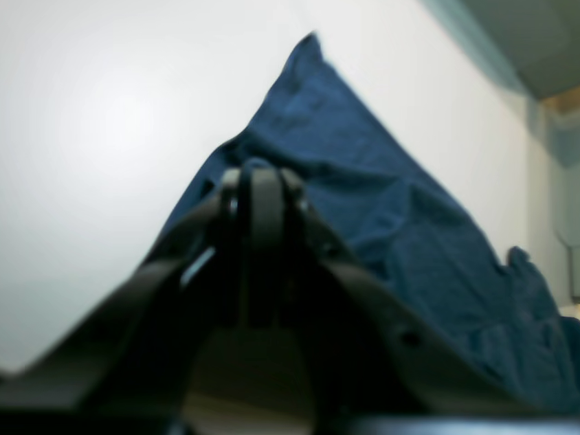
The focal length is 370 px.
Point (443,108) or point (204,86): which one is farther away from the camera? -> Point (443,108).
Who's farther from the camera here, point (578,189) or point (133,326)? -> Point (578,189).
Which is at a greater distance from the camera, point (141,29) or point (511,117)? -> Point (511,117).
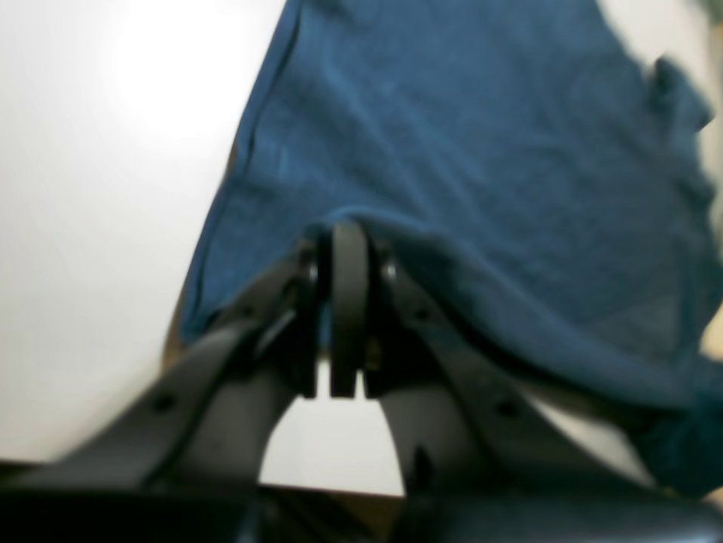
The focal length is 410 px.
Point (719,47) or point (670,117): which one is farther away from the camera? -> Point (719,47).
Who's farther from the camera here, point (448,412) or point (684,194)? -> Point (684,194).
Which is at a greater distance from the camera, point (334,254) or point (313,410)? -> Point (313,410).
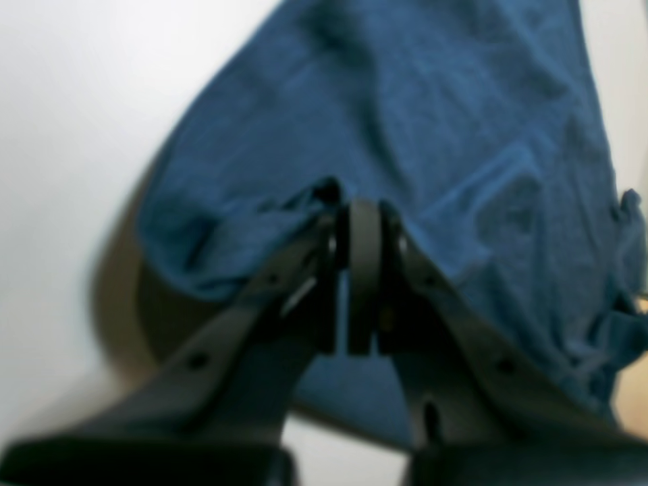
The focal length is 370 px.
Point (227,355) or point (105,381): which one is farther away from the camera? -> Point (105,381).
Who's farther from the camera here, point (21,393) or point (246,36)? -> Point (246,36).
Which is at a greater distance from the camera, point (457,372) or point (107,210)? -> Point (107,210).
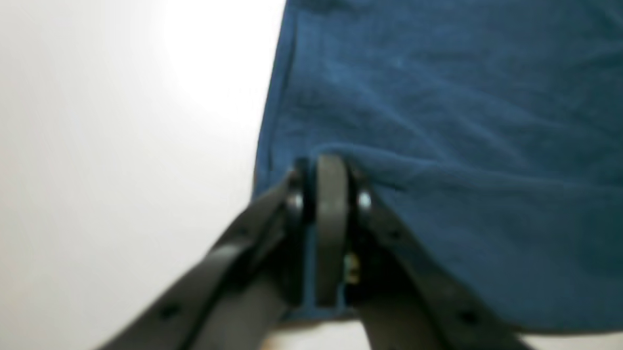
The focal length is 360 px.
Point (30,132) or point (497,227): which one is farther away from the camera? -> Point (497,227).
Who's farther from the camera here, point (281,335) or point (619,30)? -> Point (619,30).
